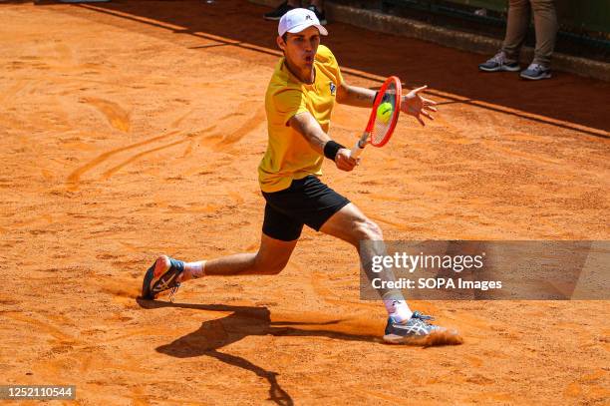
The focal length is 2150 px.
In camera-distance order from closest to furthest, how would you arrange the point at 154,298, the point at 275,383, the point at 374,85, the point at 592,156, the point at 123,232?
the point at 275,383 < the point at 154,298 < the point at 123,232 < the point at 592,156 < the point at 374,85

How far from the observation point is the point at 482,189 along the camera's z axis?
20.0 metres

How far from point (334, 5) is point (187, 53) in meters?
5.60

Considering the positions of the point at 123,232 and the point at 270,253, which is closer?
the point at 270,253

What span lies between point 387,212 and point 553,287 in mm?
3637

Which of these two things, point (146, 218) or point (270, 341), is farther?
point (146, 218)

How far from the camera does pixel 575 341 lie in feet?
43.8

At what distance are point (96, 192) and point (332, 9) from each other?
1685 centimetres

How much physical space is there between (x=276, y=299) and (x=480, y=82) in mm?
13610

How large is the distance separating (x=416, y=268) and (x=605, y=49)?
43.9 ft

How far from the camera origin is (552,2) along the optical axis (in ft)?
91.0

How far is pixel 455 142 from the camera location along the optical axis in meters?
23.1

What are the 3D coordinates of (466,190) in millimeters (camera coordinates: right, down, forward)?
(1501, -120, 19969)

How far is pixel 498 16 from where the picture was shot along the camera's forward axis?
31844 mm

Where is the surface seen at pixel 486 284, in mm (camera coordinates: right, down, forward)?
(1301, 585, 15414)

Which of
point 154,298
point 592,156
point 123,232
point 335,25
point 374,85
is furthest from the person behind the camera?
point 335,25

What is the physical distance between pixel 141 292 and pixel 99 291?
295 millimetres

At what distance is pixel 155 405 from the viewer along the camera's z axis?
11.7 m

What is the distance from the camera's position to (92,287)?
15281 mm

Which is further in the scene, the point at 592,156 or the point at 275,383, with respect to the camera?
the point at 592,156

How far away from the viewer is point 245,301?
14.9m

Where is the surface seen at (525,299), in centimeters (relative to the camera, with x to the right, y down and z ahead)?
(152, 67, 1485)

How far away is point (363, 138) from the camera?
485 inches
